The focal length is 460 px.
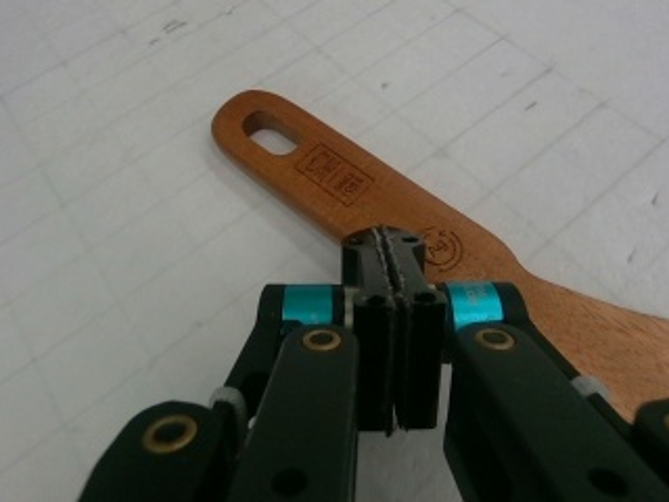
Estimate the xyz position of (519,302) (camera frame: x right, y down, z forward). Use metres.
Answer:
(0.032, 0.009, 0.078)

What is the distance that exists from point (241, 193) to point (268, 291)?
0.051 metres

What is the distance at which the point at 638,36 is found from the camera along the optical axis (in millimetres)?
142

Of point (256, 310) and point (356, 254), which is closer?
point (356, 254)

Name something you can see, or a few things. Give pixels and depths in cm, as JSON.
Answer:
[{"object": "spatula", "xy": [327, 174], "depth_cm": 12.4}]

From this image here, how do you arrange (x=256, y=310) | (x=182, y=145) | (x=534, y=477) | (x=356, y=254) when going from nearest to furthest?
(x=534, y=477) < (x=356, y=254) < (x=256, y=310) < (x=182, y=145)

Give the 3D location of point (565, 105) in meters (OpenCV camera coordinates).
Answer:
(0.067, -0.042, 0.132)

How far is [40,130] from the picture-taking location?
14.6 centimetres

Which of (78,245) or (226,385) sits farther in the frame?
(78,245)

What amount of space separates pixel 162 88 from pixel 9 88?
57 mm

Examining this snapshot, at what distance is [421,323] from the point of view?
72 millimetres

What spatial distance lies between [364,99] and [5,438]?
13.0 cm

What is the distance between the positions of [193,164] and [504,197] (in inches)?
3.50

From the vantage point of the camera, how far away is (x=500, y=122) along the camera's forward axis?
131mm

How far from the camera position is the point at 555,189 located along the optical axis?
0.120 m

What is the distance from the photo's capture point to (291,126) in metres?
0.133

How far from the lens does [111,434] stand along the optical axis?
10.3 cm

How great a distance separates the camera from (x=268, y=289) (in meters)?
0.085
